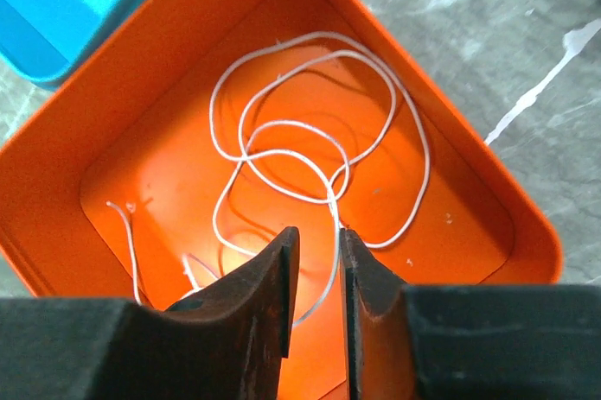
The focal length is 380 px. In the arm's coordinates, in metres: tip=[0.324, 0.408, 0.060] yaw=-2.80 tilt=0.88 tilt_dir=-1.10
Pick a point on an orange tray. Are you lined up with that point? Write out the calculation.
Orange tray: pixel (114, 144)
Going straight down, the gripper lands at: (337, 227)
Gap right in the picture ≈ -0.128 m
Gap up in the picture ≈ 0.046 m
Picture right, in the arm's axes = (cos(yaw), sin(yaw)) = (cos(-2.80), sin(-2.80)) = (-0.942, -0.335)
Picture up, in the arm's axes = (-sin(yaw), cos(yaw)) = (0.335, -0.942)
Move = gap right × picture right + gap up × picture up = -0.128 × (-0.942, -0.335) + 0.046 × (0.335, -0.942) = (0.136, 0.000) m
New position = tip + move = (0.324, 0.408) + (0.136, 0.000) = (0.460, 0.408) m
Distance to move = √(0.136² + 0.000²) = 0.136 m
Lined up (within 0.02 m)? 0.136 ≥ 0.02, so no
